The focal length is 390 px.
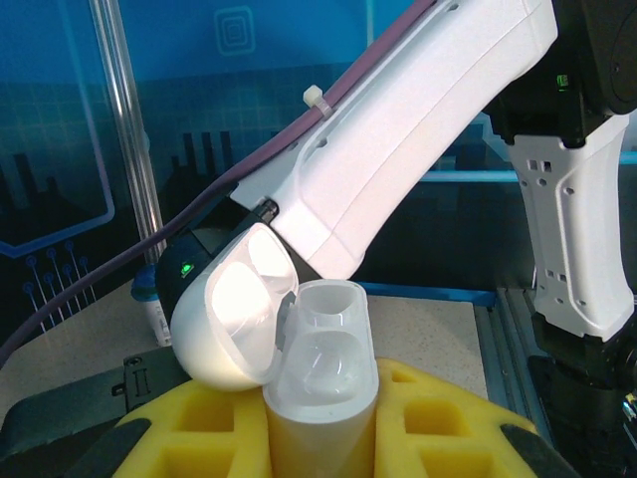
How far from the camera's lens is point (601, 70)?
0.665ft

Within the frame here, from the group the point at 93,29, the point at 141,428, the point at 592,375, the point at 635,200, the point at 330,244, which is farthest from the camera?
the point at 93,29

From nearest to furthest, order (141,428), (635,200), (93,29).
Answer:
1. (141,428)
2. (635,200)
3. (93,29)

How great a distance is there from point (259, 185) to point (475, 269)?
62.2 centimetres

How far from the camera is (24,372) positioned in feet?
1.820

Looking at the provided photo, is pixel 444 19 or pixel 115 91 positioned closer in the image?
pixel 444 19

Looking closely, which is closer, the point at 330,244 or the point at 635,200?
the point at 330,244

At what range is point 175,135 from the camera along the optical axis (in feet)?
2.609

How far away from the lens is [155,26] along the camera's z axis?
2.396 feet

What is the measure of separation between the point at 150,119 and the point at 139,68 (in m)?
0.100

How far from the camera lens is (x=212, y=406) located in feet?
0.251

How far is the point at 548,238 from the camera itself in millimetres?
303

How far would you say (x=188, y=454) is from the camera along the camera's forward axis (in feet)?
0.205

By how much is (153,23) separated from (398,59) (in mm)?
728

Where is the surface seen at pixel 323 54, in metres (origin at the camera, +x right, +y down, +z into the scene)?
(0.010, -0.317, 0.664)

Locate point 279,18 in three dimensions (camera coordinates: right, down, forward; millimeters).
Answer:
(-68, -380, 665)

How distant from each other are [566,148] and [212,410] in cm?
26.4

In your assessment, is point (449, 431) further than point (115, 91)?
No

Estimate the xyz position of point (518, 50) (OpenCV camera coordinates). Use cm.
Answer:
(10.0, -9.4, 19.1)

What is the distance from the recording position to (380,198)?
0.178m

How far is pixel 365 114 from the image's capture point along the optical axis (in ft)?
0.560

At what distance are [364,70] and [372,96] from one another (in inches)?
1.06

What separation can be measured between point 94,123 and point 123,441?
2.705 ft
